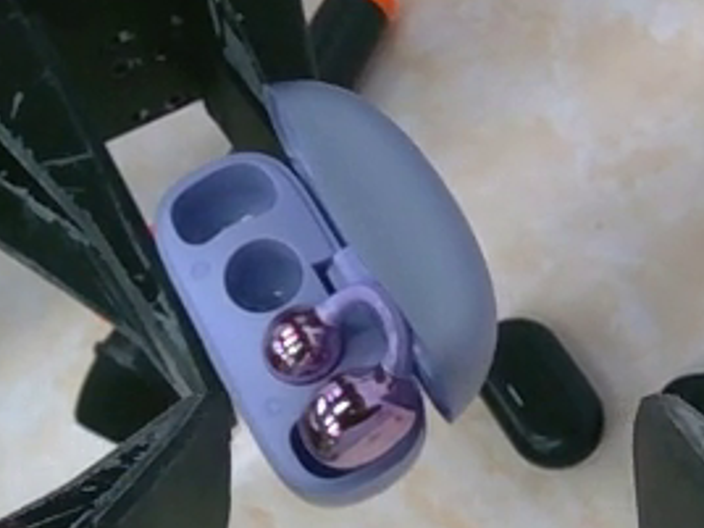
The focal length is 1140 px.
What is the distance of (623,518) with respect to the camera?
0.439m

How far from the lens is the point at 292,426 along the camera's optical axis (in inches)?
7.01

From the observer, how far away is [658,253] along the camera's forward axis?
18.64 inches

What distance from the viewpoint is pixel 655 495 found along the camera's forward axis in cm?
13.0

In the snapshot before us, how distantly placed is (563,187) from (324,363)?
33.7 cm

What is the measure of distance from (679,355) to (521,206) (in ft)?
0.322

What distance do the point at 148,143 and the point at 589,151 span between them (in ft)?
0.705

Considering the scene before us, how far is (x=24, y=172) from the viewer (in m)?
0.217

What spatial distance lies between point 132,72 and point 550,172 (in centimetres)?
29.1

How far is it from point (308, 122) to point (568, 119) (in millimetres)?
344

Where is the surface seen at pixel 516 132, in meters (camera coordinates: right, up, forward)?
(0.076, 0.060, 0.516)

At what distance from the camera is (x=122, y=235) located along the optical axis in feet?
0.650

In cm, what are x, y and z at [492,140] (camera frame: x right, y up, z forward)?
(6.5, 5.7, 51.8)

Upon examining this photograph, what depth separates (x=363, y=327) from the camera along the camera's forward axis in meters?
0.182

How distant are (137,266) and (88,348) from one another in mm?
362

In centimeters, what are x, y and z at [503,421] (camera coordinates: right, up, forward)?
(6.1, -6.3, 45.2)

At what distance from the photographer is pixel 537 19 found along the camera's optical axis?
1.753 feet

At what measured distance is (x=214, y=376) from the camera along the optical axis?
0.654ft
